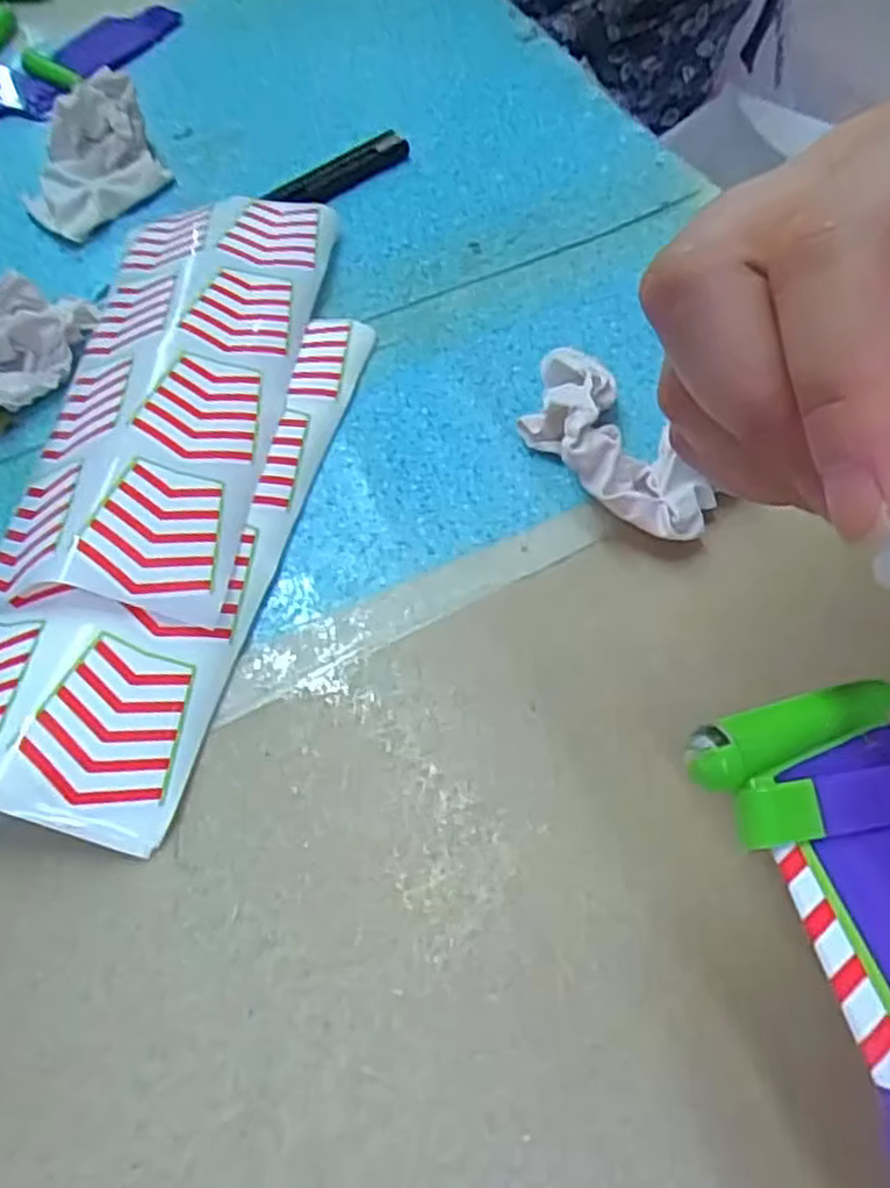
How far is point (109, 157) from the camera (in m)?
0.374
